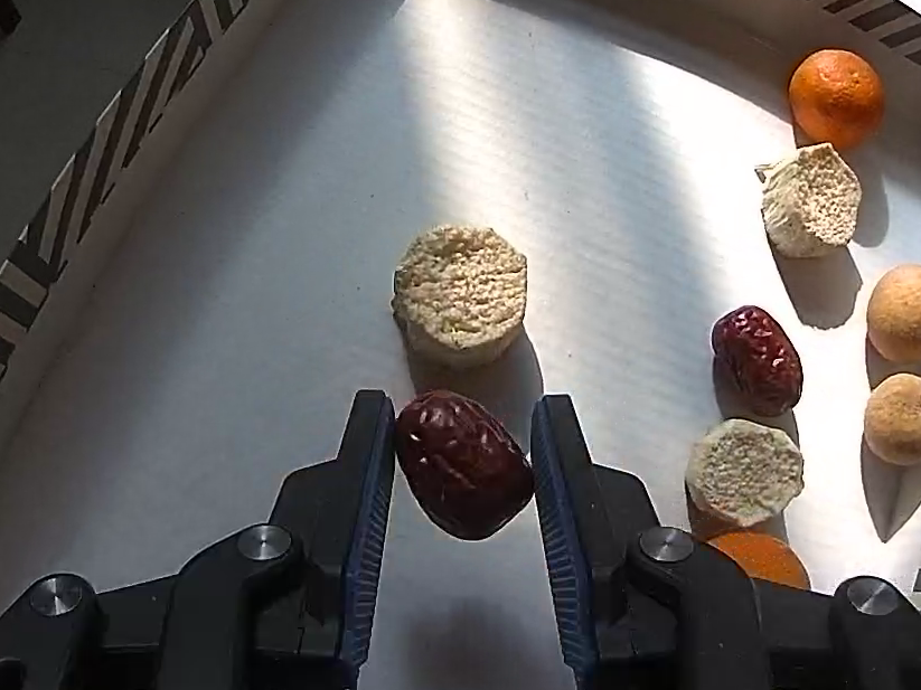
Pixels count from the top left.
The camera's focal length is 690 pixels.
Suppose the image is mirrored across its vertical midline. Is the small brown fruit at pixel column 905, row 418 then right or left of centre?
Left
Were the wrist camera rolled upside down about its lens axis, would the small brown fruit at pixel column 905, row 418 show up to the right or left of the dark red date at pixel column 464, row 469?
Left
